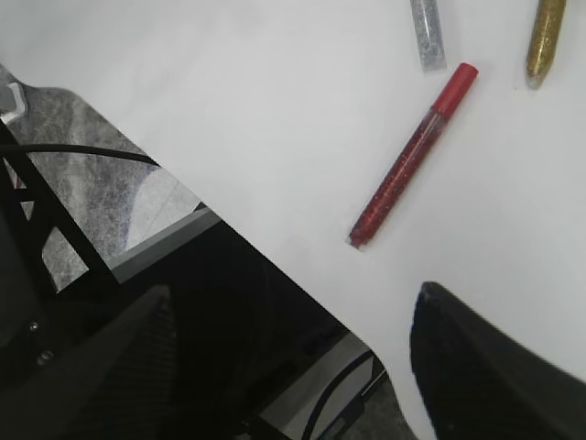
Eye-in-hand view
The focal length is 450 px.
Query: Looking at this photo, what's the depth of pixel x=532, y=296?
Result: 26.6 cm
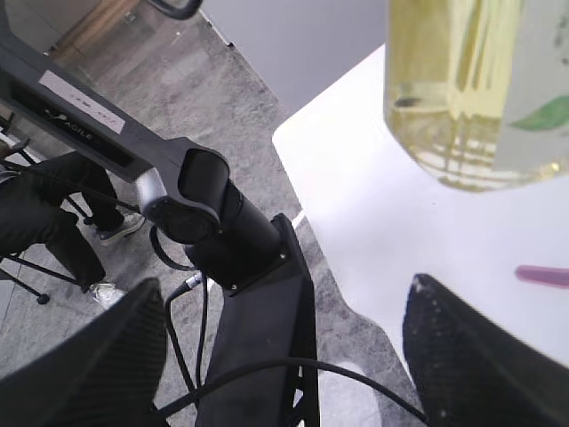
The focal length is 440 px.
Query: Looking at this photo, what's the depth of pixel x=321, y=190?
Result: 61.3 cm
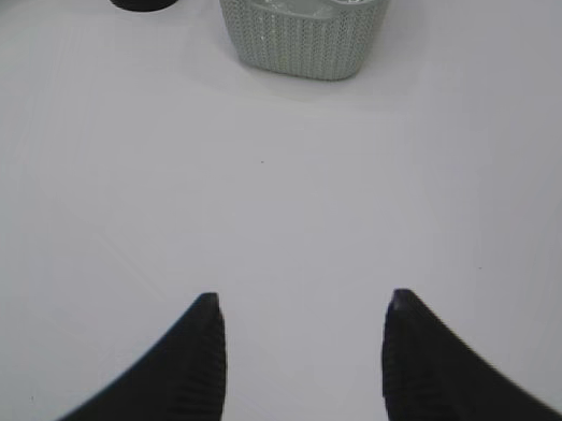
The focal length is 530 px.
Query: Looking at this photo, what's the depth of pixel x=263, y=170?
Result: 43.0 cm
